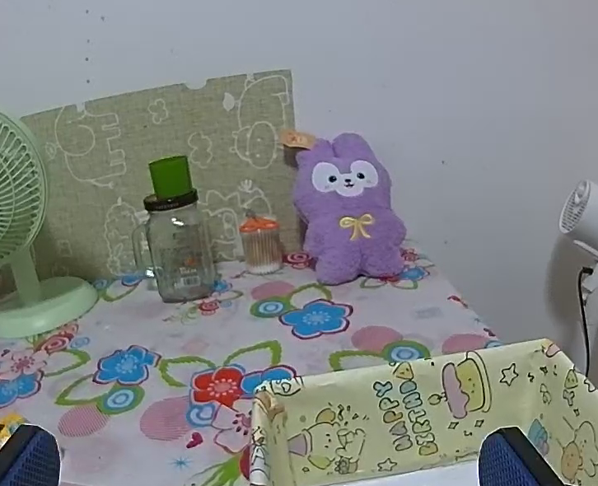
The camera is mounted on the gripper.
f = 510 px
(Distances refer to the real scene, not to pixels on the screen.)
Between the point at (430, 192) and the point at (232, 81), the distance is 35.0 centimetres.
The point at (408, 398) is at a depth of 29.4 centimetres.
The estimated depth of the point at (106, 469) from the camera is 35.5 centimetres.
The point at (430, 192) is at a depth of 79.2 centimetres.
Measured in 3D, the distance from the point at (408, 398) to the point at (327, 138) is 52.4 centimetres.
